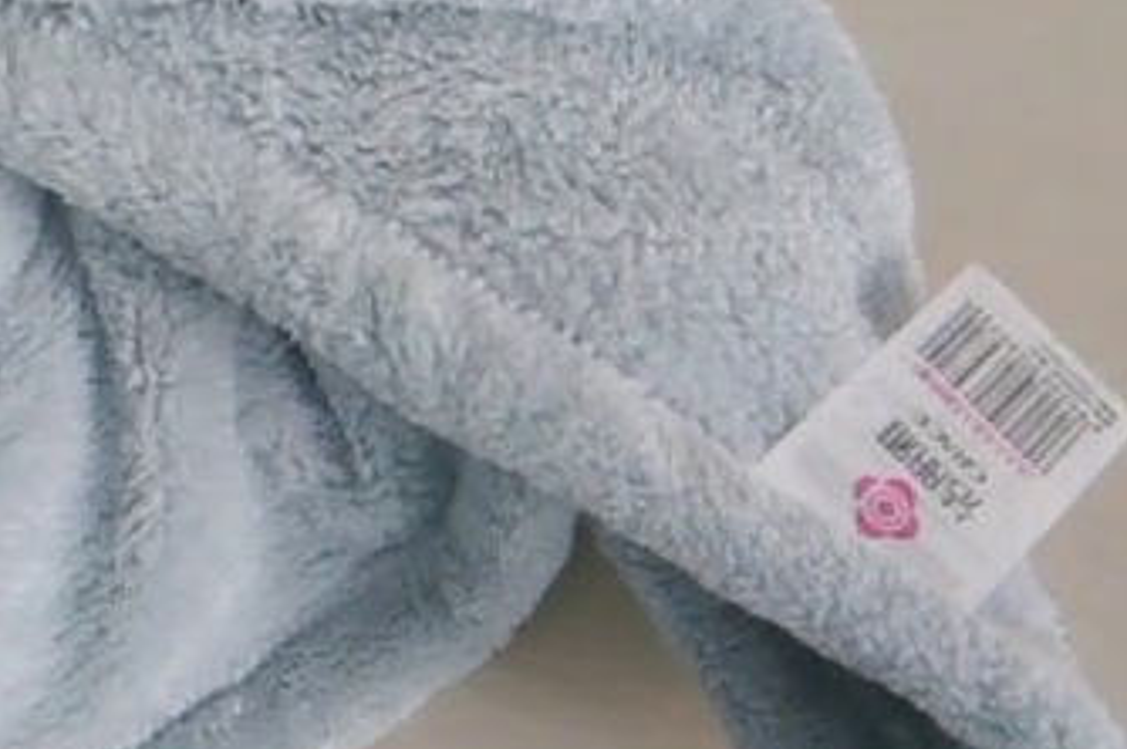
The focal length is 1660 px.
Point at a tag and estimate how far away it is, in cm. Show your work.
Location: (973, 430)
Endpoints: (866, 364), (1040, 539)
Size in pixels = sqrt((1040 - 866)^2 + (539 - 364)^2) = 247 px
Real size: about 2.9 cm
Distance from the camera = focal length * real size / size in pixels = 1660 * 2.9 / 247 = 19.5 cm
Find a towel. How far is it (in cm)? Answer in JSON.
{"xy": [285, 200], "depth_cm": 19.6}
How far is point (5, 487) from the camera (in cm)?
21.3
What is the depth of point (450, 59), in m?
0.214
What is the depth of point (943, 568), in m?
0.192
